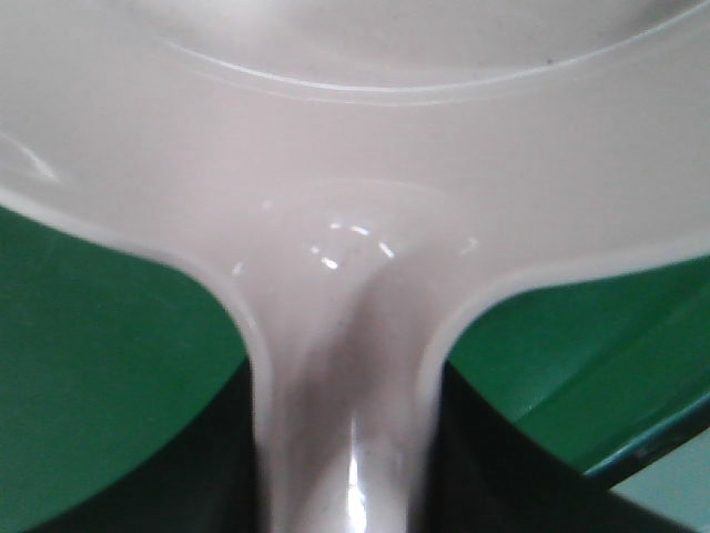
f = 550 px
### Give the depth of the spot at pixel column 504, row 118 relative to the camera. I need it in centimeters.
11.9 centimeters

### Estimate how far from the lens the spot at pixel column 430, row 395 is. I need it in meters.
0.097 meters

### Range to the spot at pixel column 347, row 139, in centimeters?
12.9 centimeters

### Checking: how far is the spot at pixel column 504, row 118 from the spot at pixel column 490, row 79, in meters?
0.010 meters

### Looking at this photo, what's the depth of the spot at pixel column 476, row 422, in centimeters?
8.4 centimeters

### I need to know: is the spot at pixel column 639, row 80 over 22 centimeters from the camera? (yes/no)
No

